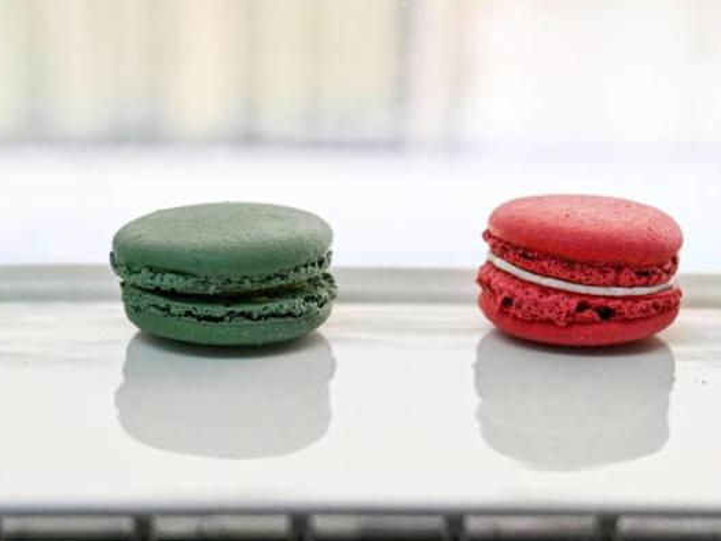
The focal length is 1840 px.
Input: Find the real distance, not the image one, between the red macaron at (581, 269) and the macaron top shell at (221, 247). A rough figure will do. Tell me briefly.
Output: Straight line: 7 cm.
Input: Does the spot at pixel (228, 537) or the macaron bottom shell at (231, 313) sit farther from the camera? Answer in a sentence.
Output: That's the macaron bottom shell at (231, 313).
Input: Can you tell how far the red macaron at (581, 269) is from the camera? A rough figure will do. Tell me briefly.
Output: About 38 cm from the camera.
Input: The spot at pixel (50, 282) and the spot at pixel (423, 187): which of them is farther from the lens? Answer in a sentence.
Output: The spot at pixel (423, 187) is deeper.
